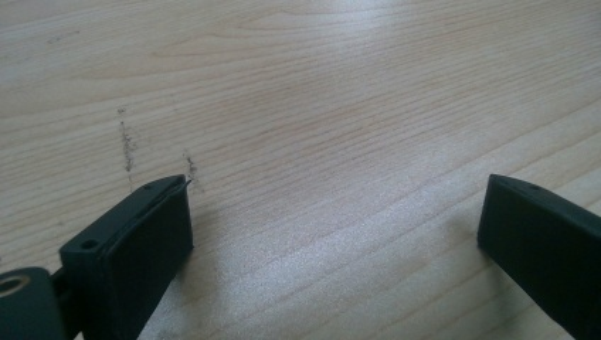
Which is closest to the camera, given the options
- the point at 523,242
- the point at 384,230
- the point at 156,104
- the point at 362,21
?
the point at 523,242

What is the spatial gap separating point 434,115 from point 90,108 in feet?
0.446

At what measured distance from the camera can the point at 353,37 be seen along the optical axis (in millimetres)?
138

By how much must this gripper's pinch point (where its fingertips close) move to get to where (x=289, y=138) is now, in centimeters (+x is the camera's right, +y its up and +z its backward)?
(-1.4, 1.9, -0.1)

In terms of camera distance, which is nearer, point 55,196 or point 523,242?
point 523,242

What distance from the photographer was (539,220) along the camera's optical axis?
0.069 metres

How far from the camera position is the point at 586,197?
0.102 m

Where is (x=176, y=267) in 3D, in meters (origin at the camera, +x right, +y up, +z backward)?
(-0.033, -0.025, -0.080)

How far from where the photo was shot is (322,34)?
0.457 ft

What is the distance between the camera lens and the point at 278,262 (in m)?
0.094

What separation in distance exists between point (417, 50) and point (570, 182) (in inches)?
2.99

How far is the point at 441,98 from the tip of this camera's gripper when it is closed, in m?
0.059

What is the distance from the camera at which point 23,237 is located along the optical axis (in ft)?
0.325

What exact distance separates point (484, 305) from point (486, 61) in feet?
0.325

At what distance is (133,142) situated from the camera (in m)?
0.115

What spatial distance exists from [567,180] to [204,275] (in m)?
0.125

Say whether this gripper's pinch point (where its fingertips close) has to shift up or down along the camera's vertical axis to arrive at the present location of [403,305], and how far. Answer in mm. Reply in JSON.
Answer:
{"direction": "down", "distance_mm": 32}

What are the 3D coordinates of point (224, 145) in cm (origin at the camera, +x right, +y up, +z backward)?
(-2.8, 0.9, -11.4)

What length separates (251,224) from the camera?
10.0 centimetres

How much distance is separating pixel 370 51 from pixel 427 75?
2.6 cm

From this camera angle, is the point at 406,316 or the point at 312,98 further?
the point at 312,98

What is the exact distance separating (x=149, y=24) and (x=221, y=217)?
4.12 inches

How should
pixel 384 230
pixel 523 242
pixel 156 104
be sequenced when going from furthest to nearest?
1. pixel 156 104
2. pixel 384 230
3. pixel 523 242

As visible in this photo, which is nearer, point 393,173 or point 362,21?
point 393,173

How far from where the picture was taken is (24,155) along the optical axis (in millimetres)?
113

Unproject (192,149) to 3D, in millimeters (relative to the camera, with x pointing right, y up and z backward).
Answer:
(-40, 8, -113)

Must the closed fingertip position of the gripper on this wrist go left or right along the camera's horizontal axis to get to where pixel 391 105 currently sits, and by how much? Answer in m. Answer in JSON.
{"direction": "right", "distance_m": 0.026}
